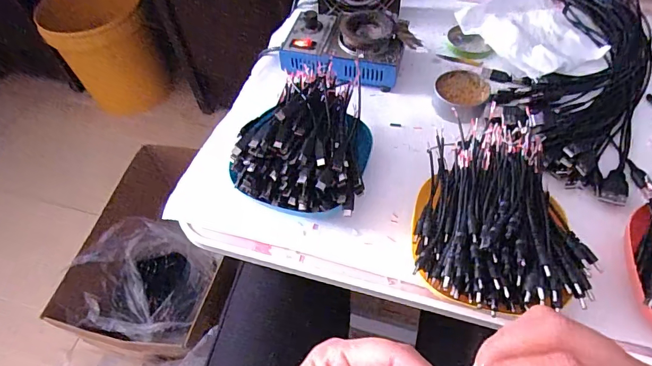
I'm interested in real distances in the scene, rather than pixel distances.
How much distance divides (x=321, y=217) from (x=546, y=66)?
33.9 centimetres

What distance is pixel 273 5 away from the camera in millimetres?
917

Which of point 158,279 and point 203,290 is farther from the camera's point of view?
point 158,279

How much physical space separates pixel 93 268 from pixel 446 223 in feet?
2.163

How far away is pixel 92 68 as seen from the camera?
1.229m

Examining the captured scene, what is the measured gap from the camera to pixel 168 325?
0.668 m

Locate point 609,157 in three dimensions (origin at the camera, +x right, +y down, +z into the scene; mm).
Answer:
(305, -28, 456)

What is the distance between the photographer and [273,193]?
0.412m

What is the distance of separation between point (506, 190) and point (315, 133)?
180 mm

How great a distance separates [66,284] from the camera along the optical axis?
71.8cm

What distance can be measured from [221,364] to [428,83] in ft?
1.352

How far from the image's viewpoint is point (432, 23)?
60.7cm

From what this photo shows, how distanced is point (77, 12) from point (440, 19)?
0.977 metres

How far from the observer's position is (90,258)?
74.2cm

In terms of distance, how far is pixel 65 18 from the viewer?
3.564 feet

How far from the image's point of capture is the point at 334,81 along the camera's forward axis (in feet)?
1.581

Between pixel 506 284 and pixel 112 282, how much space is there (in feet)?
2.327

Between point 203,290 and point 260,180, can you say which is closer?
point 260,180

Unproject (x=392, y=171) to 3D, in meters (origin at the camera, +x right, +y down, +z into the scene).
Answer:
(0.072, -0.013, 0.462)

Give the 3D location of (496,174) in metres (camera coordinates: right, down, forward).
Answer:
(0.155, -0.008, 0.387)

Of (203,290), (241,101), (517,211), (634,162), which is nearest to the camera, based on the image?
(517,211)

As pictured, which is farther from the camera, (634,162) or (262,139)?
(634,162)

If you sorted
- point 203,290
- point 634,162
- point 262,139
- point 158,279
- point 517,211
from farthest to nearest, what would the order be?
point 158,279
point 203,290
point 634,162
point 262,139
point 517,211
